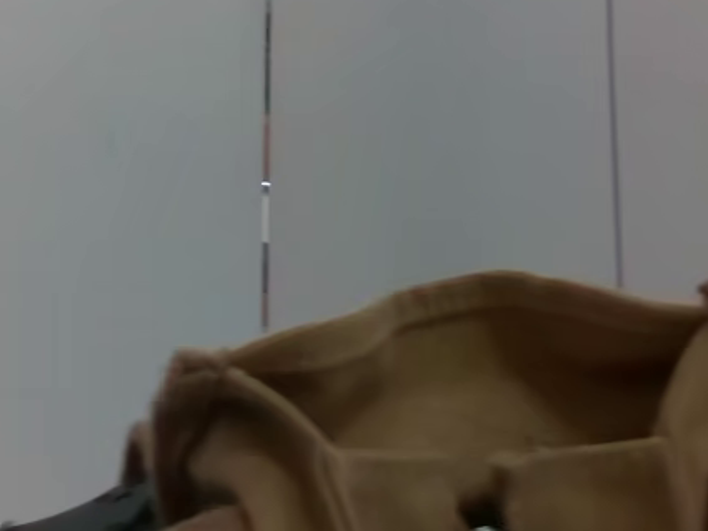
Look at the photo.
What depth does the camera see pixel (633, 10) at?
It's roughly 67.2 centimetres from the lens.
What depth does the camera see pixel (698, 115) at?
It's roughly 63.7 centimetres from the lens.
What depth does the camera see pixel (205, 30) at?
It's roughly 92.7 centimetres from the lens.
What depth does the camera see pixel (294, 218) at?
It's roughly 93.6 centimetres from the lens.
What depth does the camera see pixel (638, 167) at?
It's roughly 66.6 centimetres from the lens.
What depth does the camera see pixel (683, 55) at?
It's roughly 64.6 centimetres from the lens.
